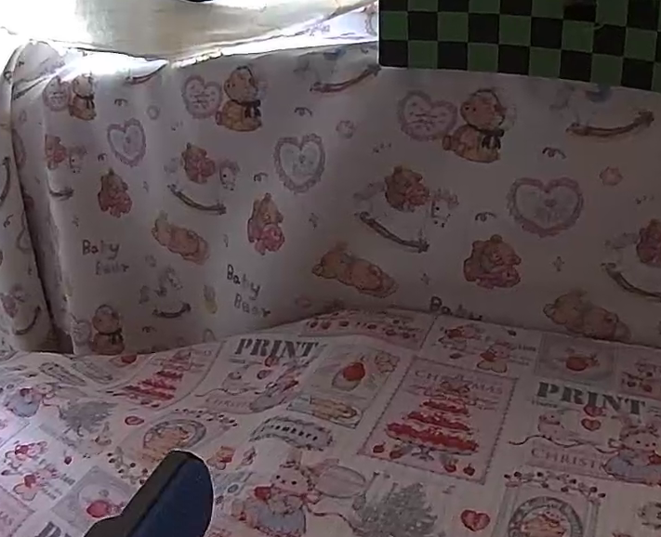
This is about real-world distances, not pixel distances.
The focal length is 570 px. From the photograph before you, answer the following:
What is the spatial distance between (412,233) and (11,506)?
24.4cm

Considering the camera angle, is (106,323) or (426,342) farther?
(106,323)

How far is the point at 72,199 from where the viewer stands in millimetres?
375

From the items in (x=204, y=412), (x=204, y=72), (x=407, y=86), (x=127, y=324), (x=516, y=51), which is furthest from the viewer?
(x=127, y=324)

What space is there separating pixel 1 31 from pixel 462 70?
34.0cm

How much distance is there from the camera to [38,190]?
1.313 feet

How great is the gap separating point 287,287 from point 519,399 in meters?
0.149

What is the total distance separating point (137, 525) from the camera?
0.085 m

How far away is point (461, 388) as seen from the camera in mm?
264

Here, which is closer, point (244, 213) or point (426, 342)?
point (426, 342)

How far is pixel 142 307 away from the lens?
15.94 inches

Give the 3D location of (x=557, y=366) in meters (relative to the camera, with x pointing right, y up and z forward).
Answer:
(0.114, -0.050, 0.270)

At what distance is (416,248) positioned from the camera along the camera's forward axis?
0.302m

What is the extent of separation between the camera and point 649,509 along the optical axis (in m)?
0.182

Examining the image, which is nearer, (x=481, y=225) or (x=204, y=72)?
(x=481, y=225)

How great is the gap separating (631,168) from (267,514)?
0.220m

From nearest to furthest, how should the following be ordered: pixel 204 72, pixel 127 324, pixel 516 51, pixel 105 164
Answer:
pixel 516 51 → pixel 204 72 → pixel 105 164 → pixel 127 324

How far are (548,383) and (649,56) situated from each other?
0.161m

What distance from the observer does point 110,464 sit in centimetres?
24.1

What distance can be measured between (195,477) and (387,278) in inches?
8.83

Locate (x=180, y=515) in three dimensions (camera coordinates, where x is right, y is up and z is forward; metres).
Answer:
(-0.029, -0.045, 0.097)

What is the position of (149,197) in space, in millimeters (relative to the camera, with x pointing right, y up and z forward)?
(-122, 47, 367)

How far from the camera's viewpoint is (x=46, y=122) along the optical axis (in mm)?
360
